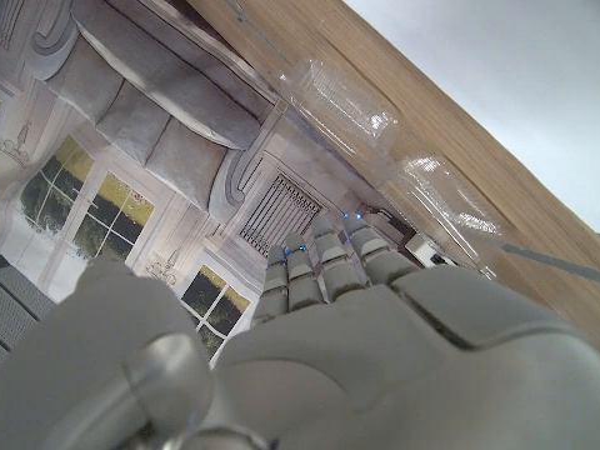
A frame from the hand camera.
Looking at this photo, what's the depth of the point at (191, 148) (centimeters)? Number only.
69.9
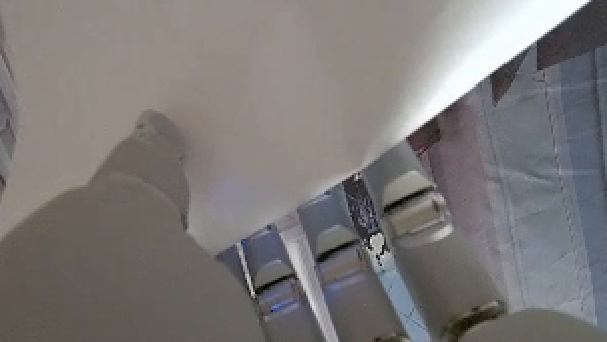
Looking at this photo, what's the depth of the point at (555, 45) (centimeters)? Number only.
69.5
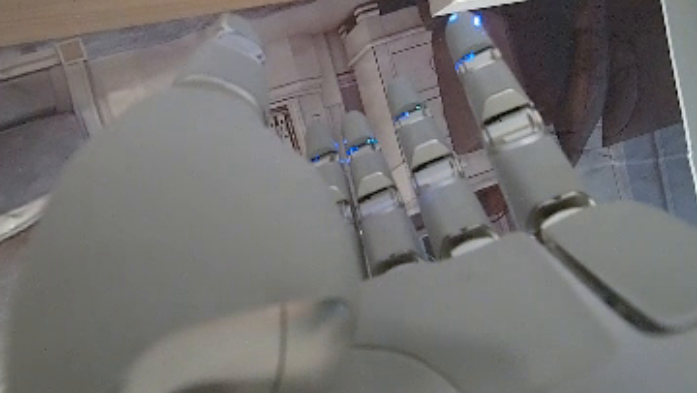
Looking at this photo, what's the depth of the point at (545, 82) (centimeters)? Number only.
61.9
